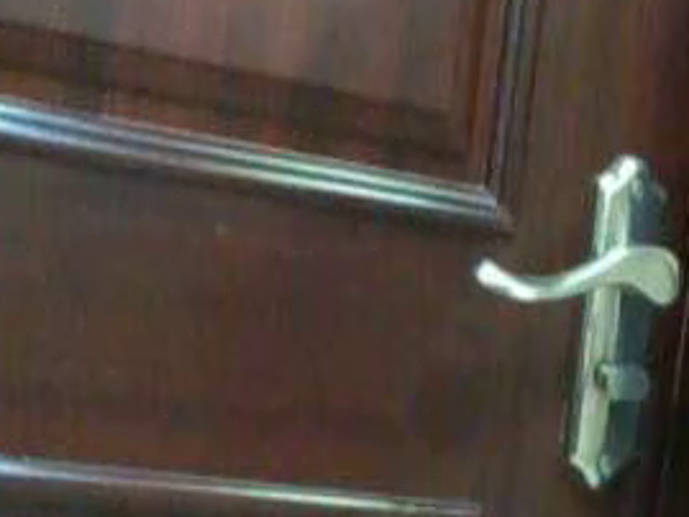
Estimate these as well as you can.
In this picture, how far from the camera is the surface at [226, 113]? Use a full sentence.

The distance between the lens and the surface at [226, 113] is 44.1 centimeters.

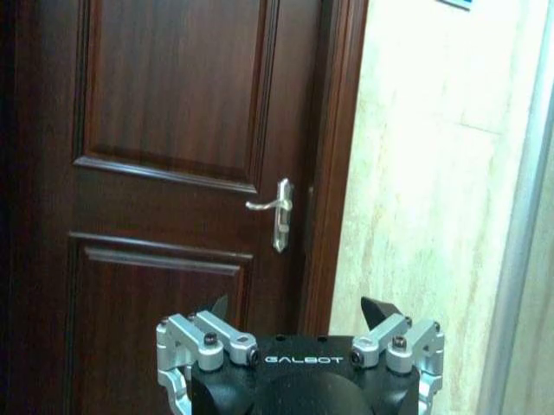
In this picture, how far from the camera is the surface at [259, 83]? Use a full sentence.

The distance between the lens and the surface at [259, 83] is 69.8 centimeters.

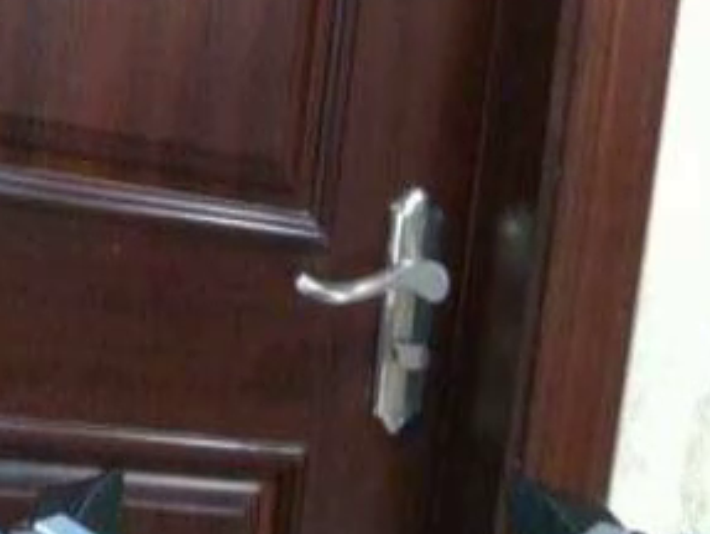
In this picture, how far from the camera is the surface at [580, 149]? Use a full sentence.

The distance between the lens and the surface at [580, 149] is 55.2 centimeters.

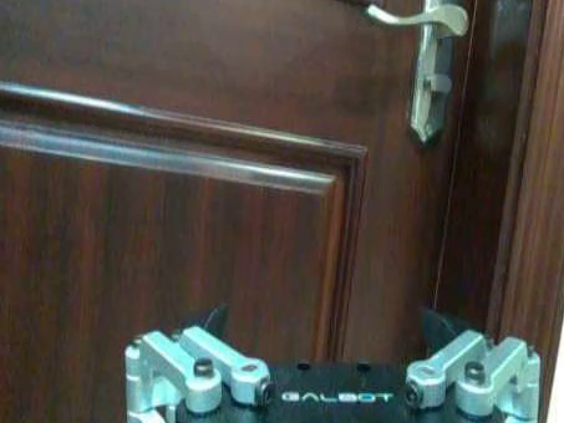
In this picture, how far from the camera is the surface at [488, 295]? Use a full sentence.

The distance between the lens and the surface at [488, 295] is 41.2 centimeters.

